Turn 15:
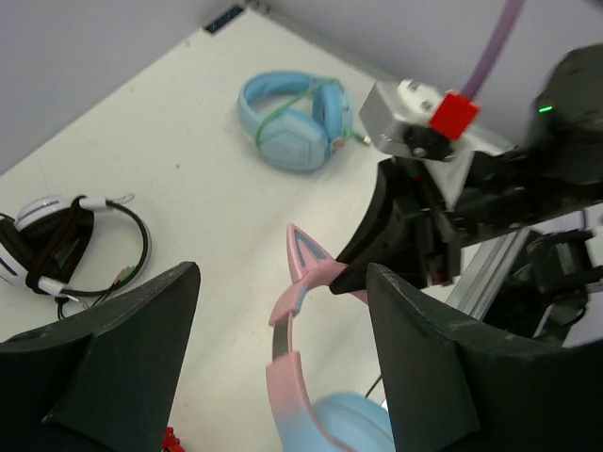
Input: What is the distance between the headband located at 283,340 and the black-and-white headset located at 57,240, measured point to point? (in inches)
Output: 16.1in
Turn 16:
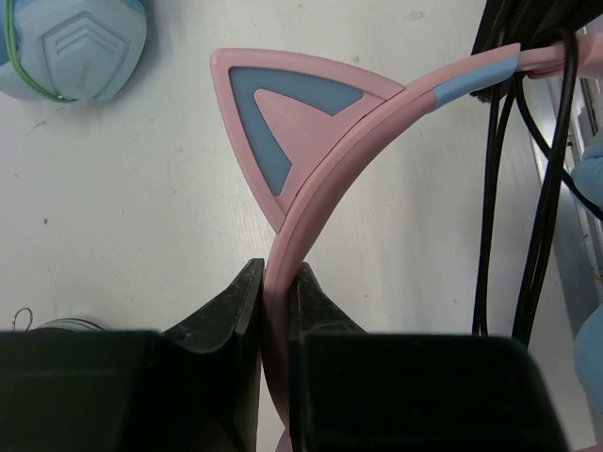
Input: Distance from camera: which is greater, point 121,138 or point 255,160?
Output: Point 121,138
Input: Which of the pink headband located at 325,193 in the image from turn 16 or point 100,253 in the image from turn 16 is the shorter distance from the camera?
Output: The pink headband located at 325,193 in the image from turn 16
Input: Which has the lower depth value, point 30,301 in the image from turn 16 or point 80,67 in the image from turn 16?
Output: Point 80,67 in the image from turn 16
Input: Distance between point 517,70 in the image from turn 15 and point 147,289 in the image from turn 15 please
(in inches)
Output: 28.2in
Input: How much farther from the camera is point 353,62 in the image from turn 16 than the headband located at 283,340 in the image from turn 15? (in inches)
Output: 2.5in
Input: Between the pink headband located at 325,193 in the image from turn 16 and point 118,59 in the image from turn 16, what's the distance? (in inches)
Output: 12.4in
